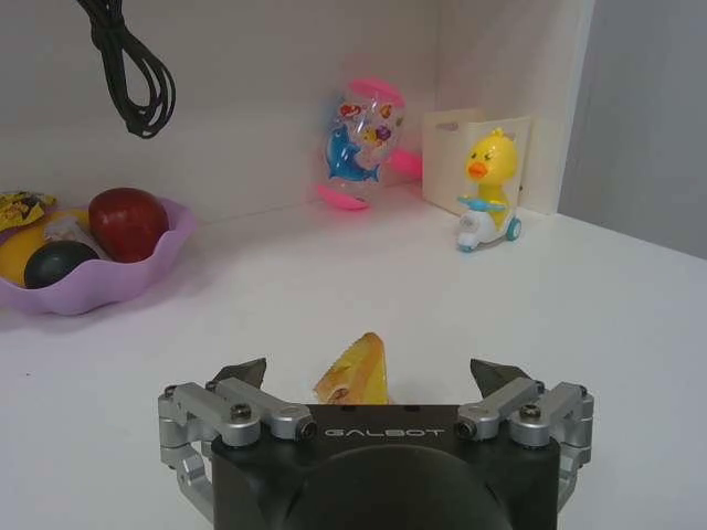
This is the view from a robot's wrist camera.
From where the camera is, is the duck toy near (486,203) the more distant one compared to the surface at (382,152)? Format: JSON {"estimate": false}
